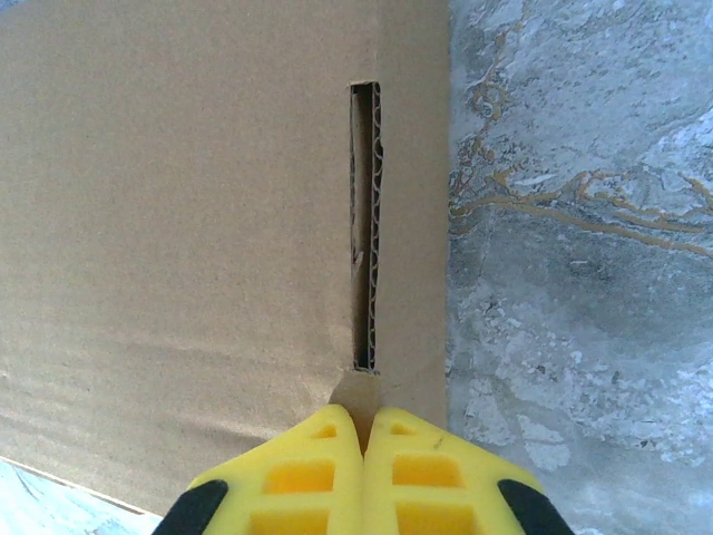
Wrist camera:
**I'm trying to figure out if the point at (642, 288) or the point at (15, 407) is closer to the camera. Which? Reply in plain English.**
The point at (642, 288) is nearer the lens.

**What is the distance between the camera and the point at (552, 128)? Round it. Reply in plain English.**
Its depth is about 12 cm.

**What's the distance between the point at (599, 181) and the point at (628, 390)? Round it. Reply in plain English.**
Around 6 cm, point to point.

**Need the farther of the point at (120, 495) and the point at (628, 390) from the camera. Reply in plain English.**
The point at (120, 495) is the farther one.

